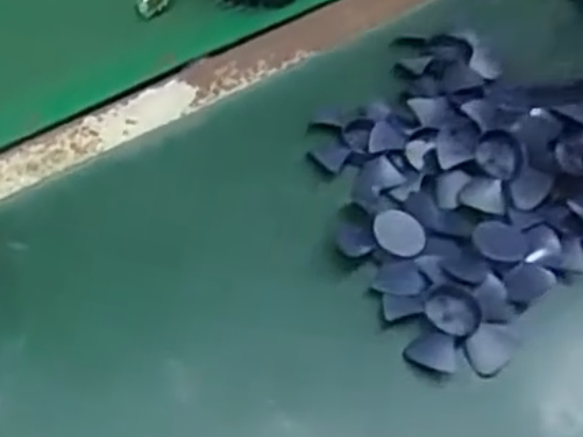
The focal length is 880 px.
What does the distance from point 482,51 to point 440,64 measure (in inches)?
1.70

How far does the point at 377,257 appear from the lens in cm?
51.1

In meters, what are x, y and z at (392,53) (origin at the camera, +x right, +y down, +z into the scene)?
(0.068, -0.114, 0.618)

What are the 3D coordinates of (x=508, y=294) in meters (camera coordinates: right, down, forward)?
(0.118, 0.042, 0.509)

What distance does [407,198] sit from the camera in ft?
1.743

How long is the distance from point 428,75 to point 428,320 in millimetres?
190

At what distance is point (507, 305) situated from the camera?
505 millimetres

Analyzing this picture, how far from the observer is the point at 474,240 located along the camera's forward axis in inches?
20.67

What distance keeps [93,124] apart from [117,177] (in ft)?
0.204

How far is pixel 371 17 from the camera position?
642mm

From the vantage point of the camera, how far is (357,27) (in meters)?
0.635

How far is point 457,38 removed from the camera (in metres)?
0.630

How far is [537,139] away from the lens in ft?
1.897

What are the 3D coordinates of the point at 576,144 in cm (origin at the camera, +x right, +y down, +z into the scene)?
(17.7, -4.7, 58.1)

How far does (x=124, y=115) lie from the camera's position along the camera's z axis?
55.4cm
